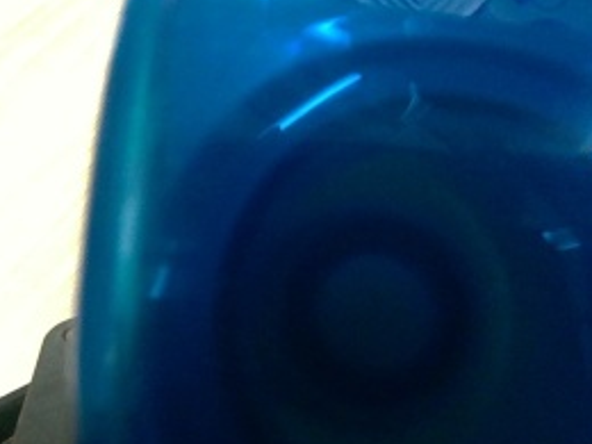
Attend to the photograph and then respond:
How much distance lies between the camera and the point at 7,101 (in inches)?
8.75

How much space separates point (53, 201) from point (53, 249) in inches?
0.86

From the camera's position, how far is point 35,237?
204 millimetres

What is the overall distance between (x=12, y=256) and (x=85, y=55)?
102 millimetres

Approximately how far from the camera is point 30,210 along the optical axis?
0.207m

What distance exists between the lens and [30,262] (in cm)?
20.0

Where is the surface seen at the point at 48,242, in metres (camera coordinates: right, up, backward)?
(-0.107, -0.009, -0.204)

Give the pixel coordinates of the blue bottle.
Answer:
(401, 247)

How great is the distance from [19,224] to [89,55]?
0.088m

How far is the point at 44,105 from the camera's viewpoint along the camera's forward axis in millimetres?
223

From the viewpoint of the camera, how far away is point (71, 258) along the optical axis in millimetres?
202

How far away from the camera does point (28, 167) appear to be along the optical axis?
0.699 feet

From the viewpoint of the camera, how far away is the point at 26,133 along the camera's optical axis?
0.218 metres

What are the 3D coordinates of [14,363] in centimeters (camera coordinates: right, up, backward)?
(-11.4, -5.7, -18.8)
